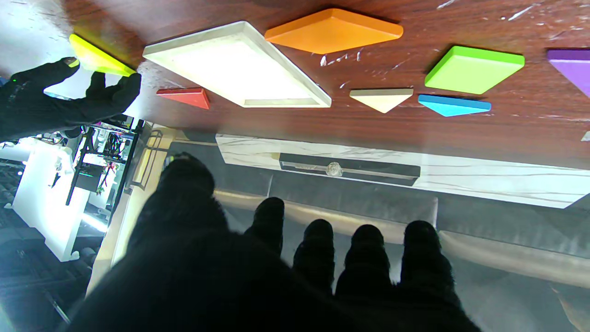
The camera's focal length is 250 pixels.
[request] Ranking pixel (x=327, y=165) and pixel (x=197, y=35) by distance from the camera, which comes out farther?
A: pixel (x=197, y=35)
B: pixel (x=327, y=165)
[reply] B
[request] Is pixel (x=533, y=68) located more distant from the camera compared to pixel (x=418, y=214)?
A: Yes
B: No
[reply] B
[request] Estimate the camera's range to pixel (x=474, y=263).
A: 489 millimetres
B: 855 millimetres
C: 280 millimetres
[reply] A
